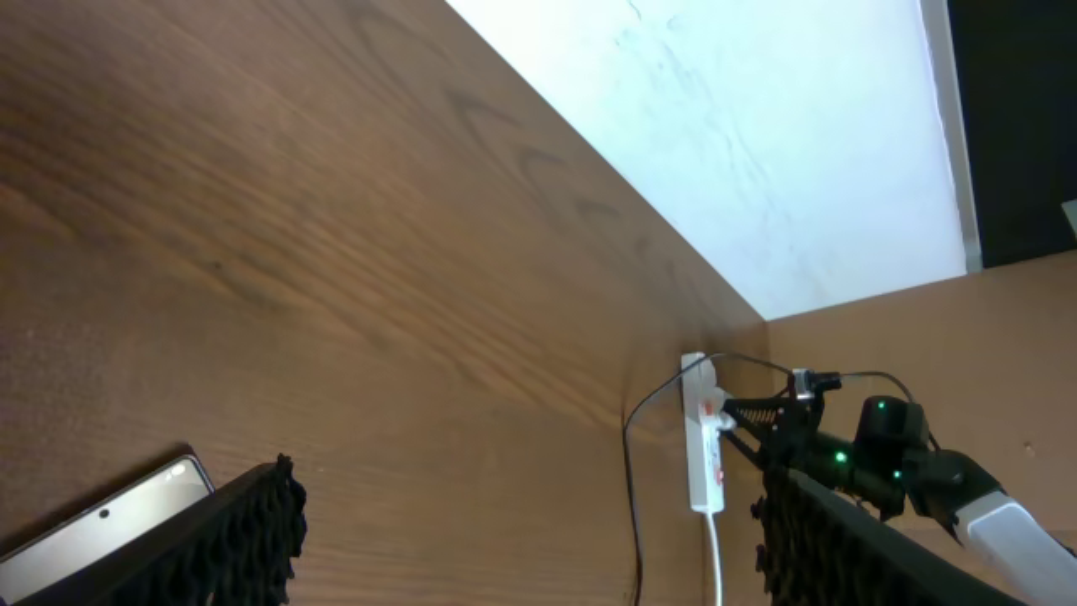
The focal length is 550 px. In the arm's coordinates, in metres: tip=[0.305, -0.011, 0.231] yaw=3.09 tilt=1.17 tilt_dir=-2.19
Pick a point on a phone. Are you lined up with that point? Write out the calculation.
Phone: pixel (113, 522)
Going straight down, the gripper lands at: (93, 527)
Offset right in the picture ≈ 0.006 m
Offset up in the picture ≈ 0.001 m
Picture right, in the arm's axes = (cos(yaw), sin(yaw)) = (cos(3.09), sin(3.09)) = (-0.999, 0.052)
Picture up, in the arm's axes = (-sin(yaw), cos(yaw)) = (-0.052, -0.999)
Move = offset right · picture right + offset up · picture up = 0.006 · (-0.999, 0.052) + 0.001 · (-0.052, -0.999) = (-0.006, -0.001) m
Goal = tip + move = (0.305, -0.011) + (-0.006, -0.001) = (0.299, -0.012) m
Length of the move = √((-0.006)² + (-0.001)²) = 0.006 m
Lined up (within 0.02 m)? 0.006 < 0.02, so yes
